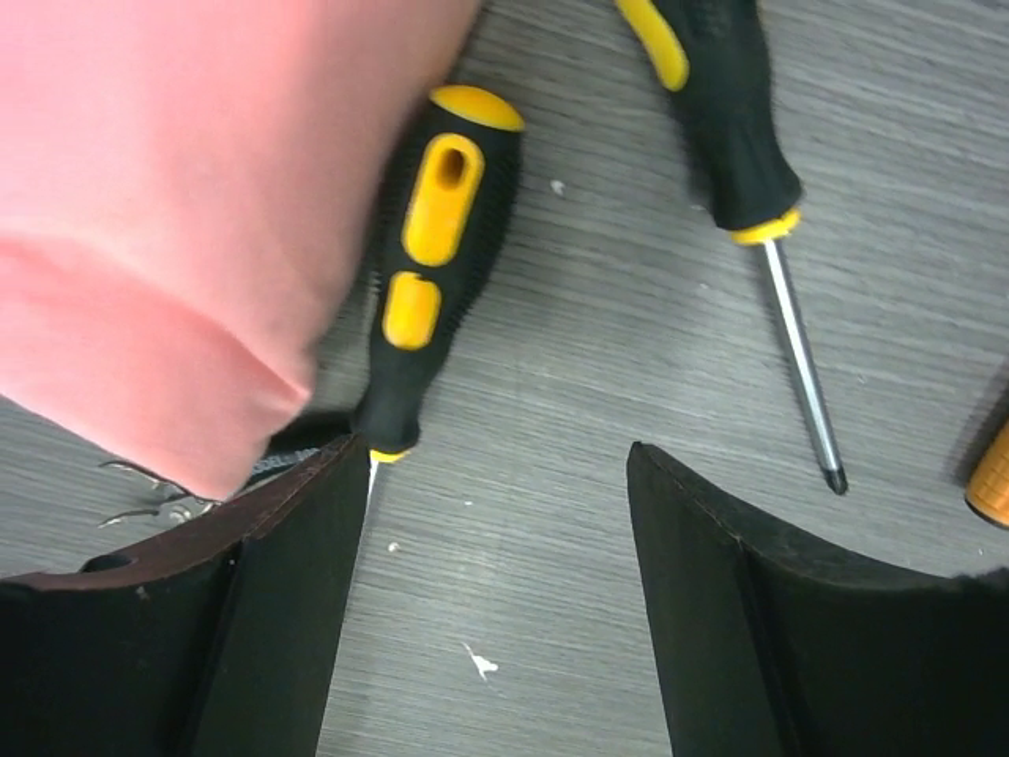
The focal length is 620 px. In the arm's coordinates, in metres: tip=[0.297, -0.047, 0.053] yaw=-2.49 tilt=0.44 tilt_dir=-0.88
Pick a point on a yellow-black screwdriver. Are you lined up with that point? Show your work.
Yellow-black screwdriver: at (446, 197)
Where the gripper would land: (499, 379)
Gap right in the picture ≈ -0.011 m
Gap up in the picture ≈ 0.058 m
Picture right, in the arm's axes = (cos(yaw), sin(yaw)) = (cos(-2.49), sin(-2.49)) = (-0.795, -0.606)
Picture up, in the arm's axes = (-sin(yaw), cos(yaw)) = (0.606, -0.795)
Move = gap right × picture right + gap up × picture up = -0.011 × (-0.795, -0.606) + 0.058 × (0.606, -0.795) = (0.044, -0.039) m
Goal = tip + move = (0.297, -0.047) + (0.044, -0.039) = (0.341, -0.086) m
Distance to move = √(0.044² + (-0.039)²) = 0.059 m
Lined up (within 0.02 m)? 0.059 ≥ 0.02, so no
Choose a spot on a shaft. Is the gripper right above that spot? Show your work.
Shaft: at (776, 267)
Where the gripper would land: (499, 379)
Gap right in the picture ≈ 0.070 m
Gap up in the picture ≈ 0.039 m
Picture right, in the arm's axes = (cos(yaw), sin(yaw)) = (cos(-2.49), sin(-2.49)) = (-0.795, -0.606)
Picture up, in the arm's axes = (-sin(yaw), cos(yaw)) = (0.606, -0.795)
Move = gap right × picture right + gap up × picture up = 0.070 × (-0.795, -0.606) + 0.039 × (0.606, -0.795) = (-0.032, -0.073) m
Goal = tip + move = (0.297, -0.047) + (-0.032, -0.073) = (0.265, -0.120) m
Distance to move = √((-0.032)² + (-0.073)²) = 0.080 m
Lined up (within 0.02 m)? 0.080 ≥ 0.02, so no
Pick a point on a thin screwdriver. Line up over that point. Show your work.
Thin screwdriver: at (705, 48)
Where the gripper would land: (499, 379)
Gap right in the picture ≈ 0.041 m
Gap up in the picture ≈ 0.088 m
Picture right, in the arm's axes = (cos(yaw), sin(yaw)) = (cos(-2.49), sin(-2.49)) = (-0.795, -0.606)
Picture up, in the arm's axes = (-sin(yaw), cos(yaw)) = (0.606, -0.795)
Move = gap right × picture right + gap up × picture up = 0.041 × (-0.795, -0.606) + 0.088 × (0.606, -0.795) = (0.021, -0.095) m
Goal = tip + move = (0.297, -0.047) + (0.021, -0.095) = (0.318, -0.142) m
Distance to move = √(0.021² + (-0.095)²) = 0.097 m
Lined up already (within 0.02 m)? 0.097 ≥ 0.02, so no
